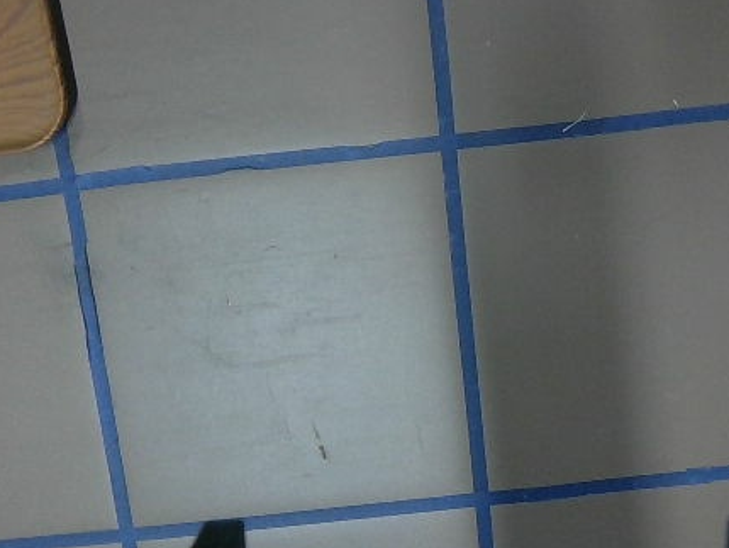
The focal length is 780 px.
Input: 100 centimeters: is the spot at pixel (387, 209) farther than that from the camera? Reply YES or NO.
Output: NO
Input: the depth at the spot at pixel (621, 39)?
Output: around 47.0 centimeters
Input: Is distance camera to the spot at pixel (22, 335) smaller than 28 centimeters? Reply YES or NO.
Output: NO
